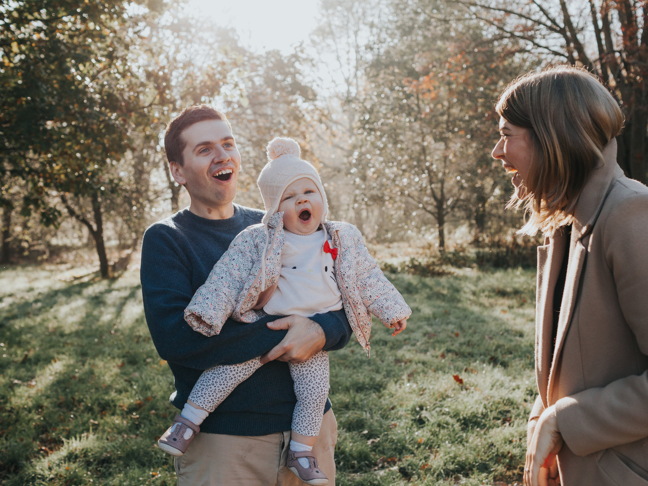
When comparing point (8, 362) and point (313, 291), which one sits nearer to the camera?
point (313, 291)

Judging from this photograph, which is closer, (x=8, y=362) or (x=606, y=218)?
(x=606, y=218)

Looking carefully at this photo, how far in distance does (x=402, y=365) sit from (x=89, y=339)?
5280 mm

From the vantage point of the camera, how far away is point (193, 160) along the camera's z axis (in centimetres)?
240

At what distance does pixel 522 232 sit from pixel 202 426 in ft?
5.44

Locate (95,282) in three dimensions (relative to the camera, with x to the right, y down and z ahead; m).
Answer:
(-6.98, 1.20, 14.49)

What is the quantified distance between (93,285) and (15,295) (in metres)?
1.86

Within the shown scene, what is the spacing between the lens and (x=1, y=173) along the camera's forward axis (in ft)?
17.5

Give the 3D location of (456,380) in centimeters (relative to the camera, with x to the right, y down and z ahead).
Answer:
(150, 156, 528)

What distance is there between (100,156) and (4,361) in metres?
3.36

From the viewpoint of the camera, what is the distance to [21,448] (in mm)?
4303

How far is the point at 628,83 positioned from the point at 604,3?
1.50 m

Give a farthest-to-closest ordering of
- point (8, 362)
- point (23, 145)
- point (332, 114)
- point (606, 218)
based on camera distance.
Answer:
point (332, 114)
point (8, 362)
point (23, 145)
point (606, 218)

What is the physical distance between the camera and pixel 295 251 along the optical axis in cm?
233

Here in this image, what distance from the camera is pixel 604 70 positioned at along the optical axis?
8.99 metres

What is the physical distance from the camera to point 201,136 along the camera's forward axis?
241cm

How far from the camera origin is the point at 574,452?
5.11 feet

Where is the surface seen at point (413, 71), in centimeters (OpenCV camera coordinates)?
(337, -641, 1757)

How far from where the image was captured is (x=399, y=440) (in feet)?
13.8

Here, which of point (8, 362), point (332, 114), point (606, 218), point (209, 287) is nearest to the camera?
point (606, 218)

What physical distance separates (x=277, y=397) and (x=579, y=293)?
134cm

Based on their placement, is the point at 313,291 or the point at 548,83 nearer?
the point at 548,83

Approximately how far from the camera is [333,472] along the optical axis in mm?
2386
